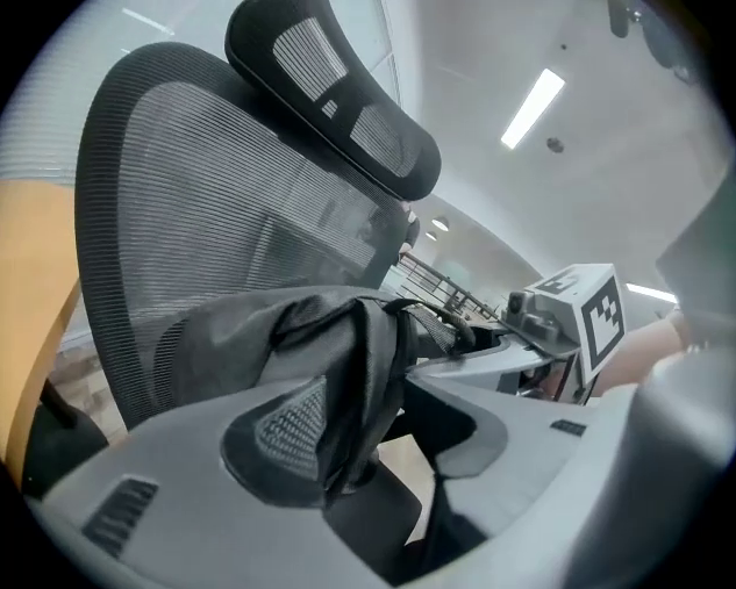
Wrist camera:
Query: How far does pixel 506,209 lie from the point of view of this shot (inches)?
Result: 96.6
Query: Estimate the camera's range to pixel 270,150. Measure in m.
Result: 0.168
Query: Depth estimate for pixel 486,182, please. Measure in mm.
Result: 2437
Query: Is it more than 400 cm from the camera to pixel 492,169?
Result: no
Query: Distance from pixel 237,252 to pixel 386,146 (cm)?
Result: 27.7
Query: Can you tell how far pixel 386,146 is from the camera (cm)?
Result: 23.4
